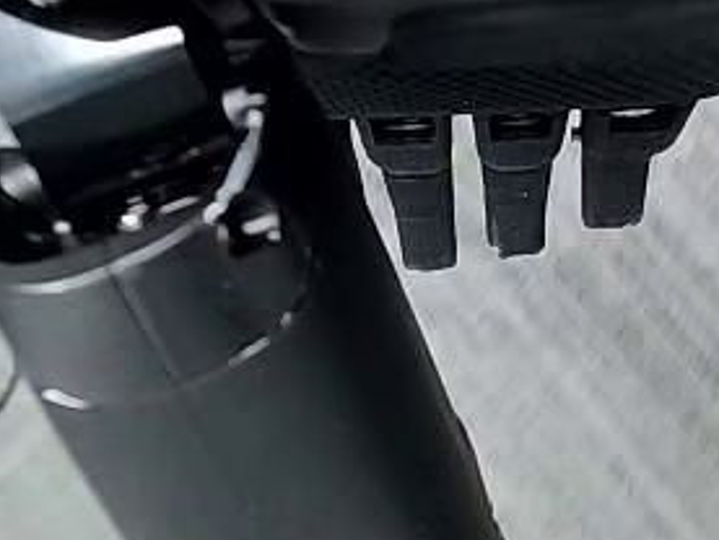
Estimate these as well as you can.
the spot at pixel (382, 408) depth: 0.075 m
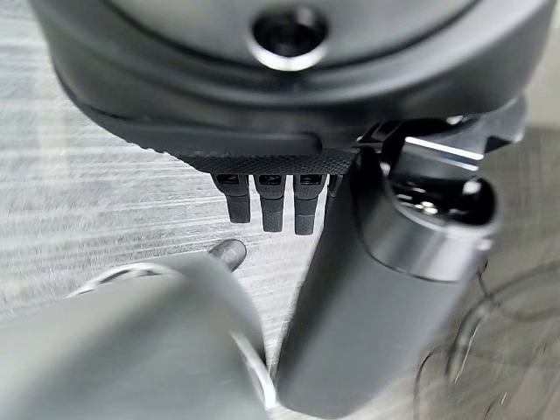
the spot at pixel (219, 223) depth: 0.595 m
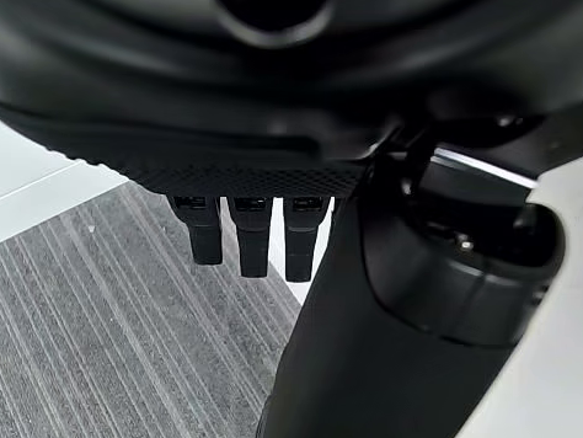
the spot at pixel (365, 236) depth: 0.062 m
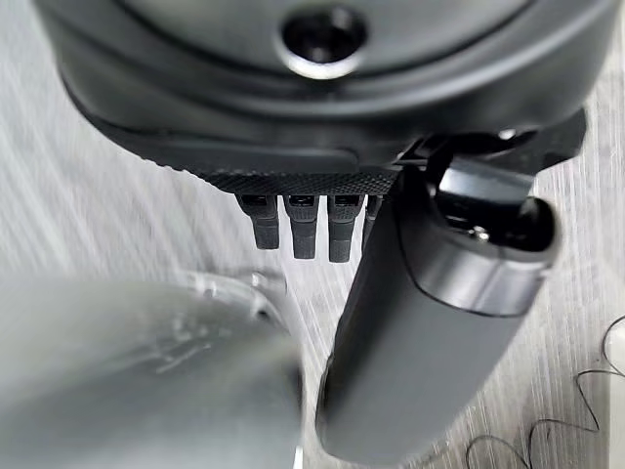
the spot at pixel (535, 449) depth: 1.017 m
